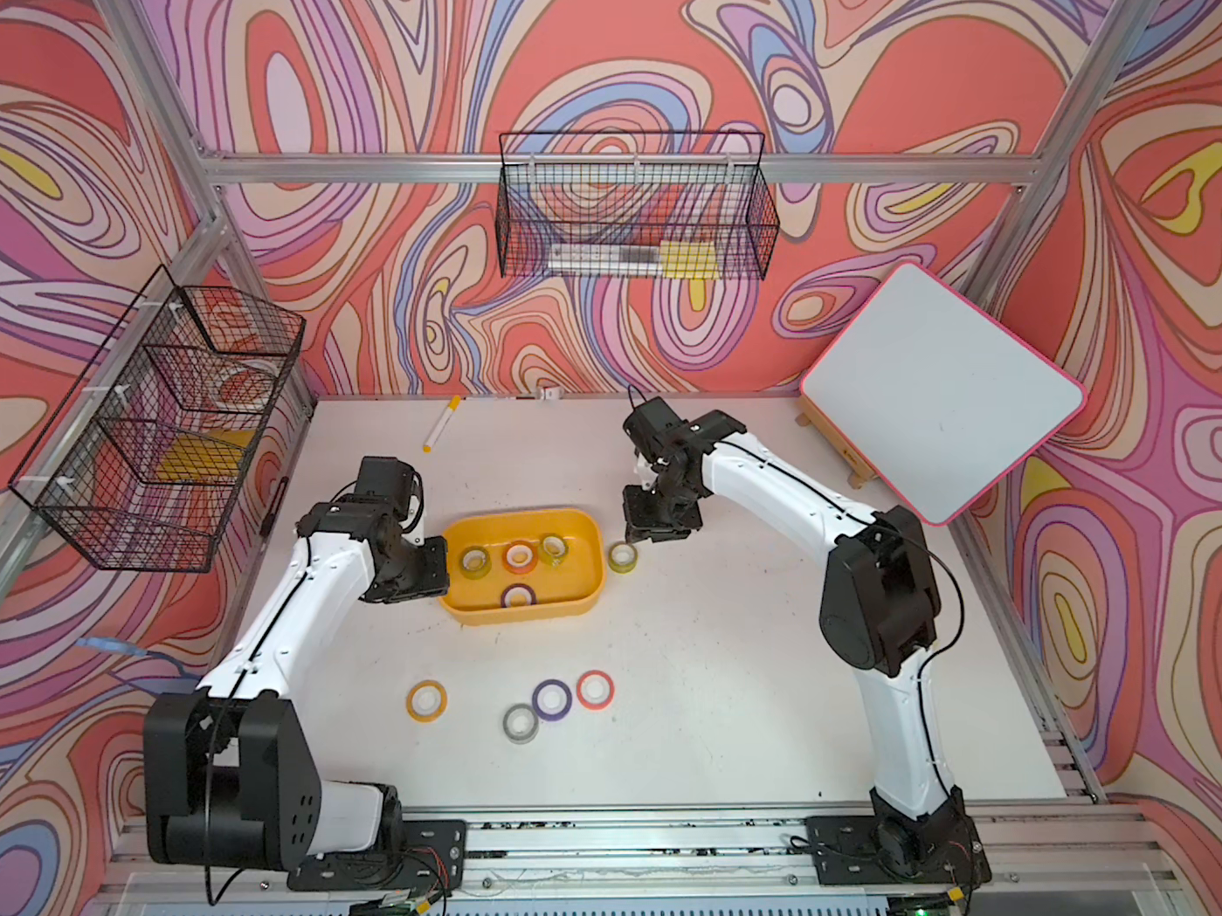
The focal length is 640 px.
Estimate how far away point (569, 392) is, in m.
1.26
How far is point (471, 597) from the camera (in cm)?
96.7
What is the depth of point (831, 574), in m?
0.55
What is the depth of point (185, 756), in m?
0.41
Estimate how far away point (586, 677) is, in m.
0.88
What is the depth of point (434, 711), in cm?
85.3
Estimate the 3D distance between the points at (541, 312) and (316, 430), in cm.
48.4
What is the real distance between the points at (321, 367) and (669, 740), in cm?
89.1
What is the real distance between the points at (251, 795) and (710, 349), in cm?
99.1
